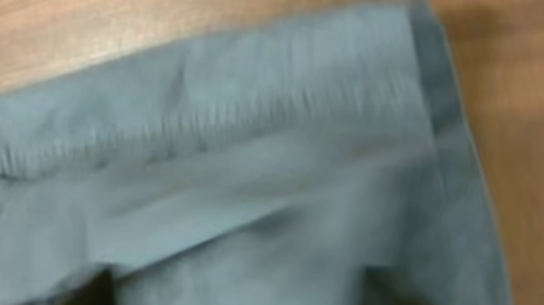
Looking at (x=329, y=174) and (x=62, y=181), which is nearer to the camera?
(x=329, y=174)

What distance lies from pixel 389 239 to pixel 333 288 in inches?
1.15

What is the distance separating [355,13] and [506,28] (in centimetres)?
6.0

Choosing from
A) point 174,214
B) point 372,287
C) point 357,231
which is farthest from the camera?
point 174,214

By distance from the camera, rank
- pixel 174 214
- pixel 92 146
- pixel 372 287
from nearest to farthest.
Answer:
pixel 372 287 < pixel 174 214 < pixel 92 146

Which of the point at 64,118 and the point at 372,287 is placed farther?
the point at 64,118

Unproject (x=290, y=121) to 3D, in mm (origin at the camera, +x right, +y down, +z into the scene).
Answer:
(8, -14, 216)

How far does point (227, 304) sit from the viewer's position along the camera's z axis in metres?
0.218

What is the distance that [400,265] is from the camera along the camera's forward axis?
204mm

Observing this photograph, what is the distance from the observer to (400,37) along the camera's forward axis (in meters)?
0.201

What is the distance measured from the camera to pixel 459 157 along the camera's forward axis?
0.202 meters

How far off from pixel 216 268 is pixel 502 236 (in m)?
0.116

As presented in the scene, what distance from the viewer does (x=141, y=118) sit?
0.241 metres

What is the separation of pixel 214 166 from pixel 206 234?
3.0 centimetres

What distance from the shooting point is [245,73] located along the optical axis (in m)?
0.224

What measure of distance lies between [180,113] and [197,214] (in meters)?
0.048

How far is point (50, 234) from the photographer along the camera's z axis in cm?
25.8

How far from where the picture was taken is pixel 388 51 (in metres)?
0.203

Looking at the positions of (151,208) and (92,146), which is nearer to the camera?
(151,208)

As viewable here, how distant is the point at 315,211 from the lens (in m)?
0.205

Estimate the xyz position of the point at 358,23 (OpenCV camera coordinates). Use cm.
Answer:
(3.6, -5.3, 20.7)

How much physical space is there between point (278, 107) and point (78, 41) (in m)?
0.149

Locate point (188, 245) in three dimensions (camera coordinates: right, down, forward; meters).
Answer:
(-0.036, 0.040, 0.220)
